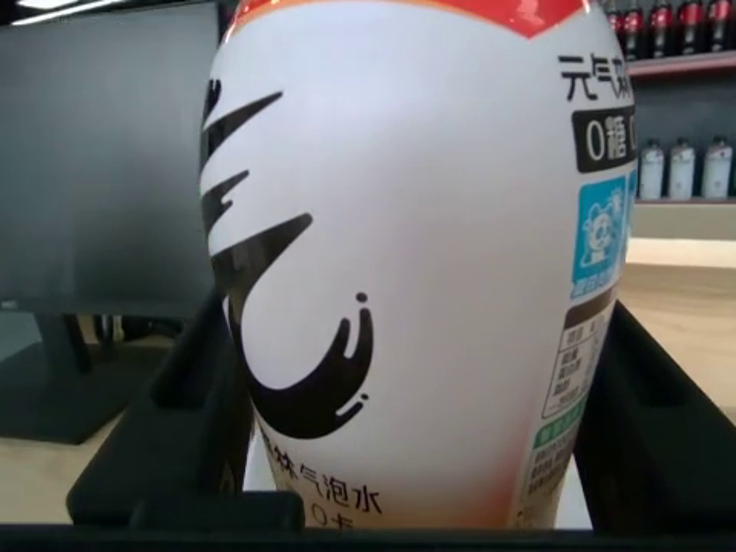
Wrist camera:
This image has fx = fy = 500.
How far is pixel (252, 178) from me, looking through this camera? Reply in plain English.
Its depth is about 67 mm.

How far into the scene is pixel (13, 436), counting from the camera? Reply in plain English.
508 mm, roughly.

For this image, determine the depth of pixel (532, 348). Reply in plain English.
The depth is 70 mm.

